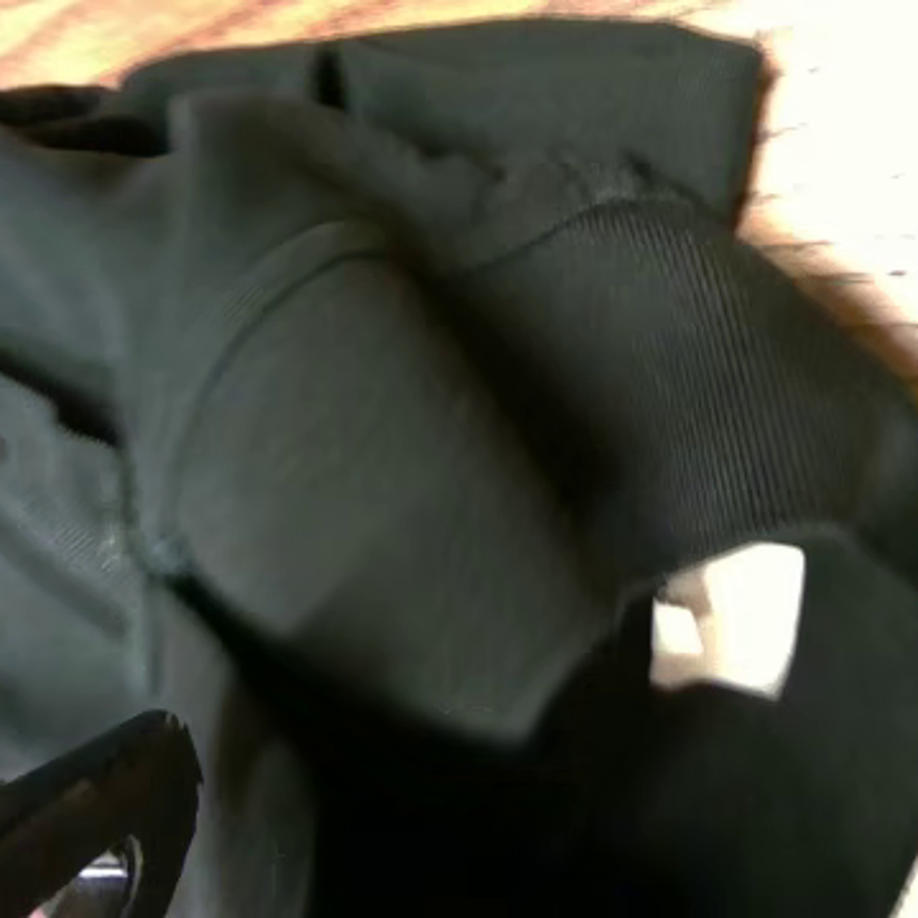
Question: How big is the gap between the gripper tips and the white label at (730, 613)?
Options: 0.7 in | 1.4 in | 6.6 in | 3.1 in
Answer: 3.1 in

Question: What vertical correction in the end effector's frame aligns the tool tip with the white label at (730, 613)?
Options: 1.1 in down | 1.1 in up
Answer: 1.1 in down

